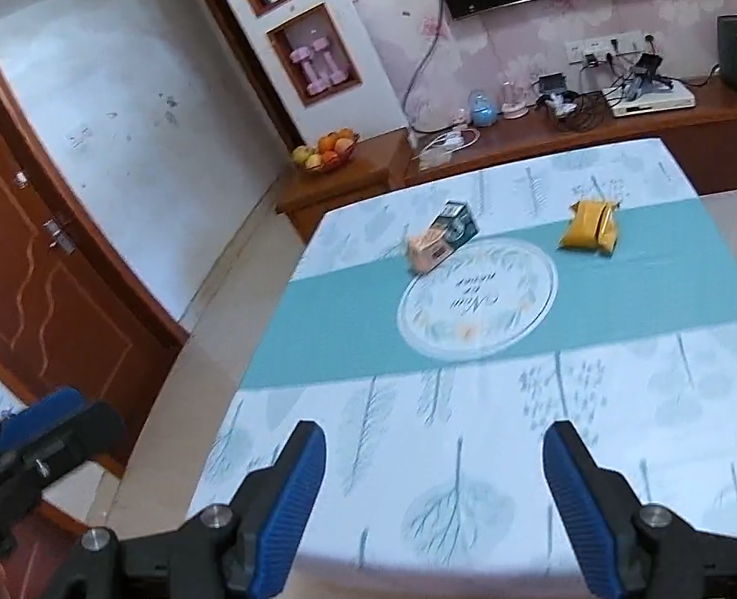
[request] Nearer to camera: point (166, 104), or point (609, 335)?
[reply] point (609, 335)
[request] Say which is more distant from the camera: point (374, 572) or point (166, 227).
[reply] point (166, 227)
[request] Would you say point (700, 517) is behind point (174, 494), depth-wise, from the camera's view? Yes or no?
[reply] No.
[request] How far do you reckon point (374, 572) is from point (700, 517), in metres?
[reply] 0.29
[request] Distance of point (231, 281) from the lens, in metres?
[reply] 2.57
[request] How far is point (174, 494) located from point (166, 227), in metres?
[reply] 1.53
